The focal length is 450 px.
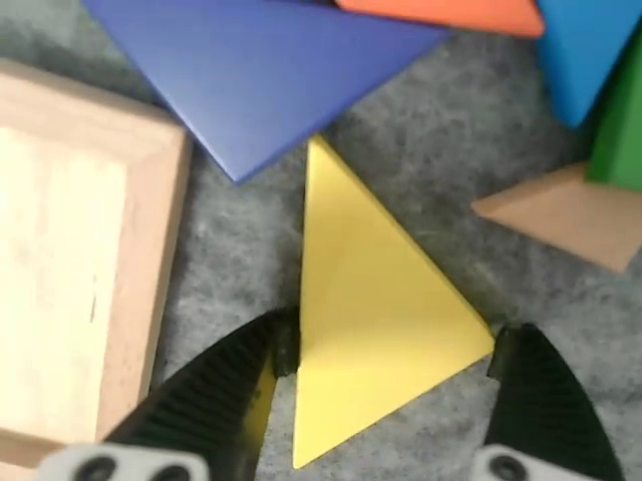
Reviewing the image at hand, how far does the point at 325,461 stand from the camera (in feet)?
0.466

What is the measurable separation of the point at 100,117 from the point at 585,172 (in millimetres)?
93

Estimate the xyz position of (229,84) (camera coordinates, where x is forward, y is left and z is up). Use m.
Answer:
(0.083, 0.019, 0.029)

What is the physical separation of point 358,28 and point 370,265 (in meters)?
0.049

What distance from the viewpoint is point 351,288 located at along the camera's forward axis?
10.5 centimetres

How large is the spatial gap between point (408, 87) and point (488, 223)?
3.6 cm

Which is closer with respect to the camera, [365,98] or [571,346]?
[365,98]

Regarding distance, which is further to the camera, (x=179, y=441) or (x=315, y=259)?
(x=315, y=259)

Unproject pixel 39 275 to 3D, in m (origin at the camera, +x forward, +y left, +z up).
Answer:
(0.111, 0.071, -0.008)

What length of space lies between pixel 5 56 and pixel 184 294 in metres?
0.063

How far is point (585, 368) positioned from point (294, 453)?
0.084 m

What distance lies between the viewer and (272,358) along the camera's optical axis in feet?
0.349

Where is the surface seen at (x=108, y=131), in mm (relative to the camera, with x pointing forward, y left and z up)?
(86, 42, 21)

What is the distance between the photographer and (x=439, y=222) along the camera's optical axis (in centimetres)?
10.4

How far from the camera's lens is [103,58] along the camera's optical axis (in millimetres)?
90

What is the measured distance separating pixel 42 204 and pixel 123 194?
0.019m

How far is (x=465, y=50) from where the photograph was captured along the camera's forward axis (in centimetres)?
8.7

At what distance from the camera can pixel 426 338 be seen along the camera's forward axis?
11.1cm

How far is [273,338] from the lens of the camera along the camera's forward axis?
107mm

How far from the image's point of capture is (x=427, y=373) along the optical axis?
4.57 inches

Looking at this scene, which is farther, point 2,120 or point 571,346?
point 571,346
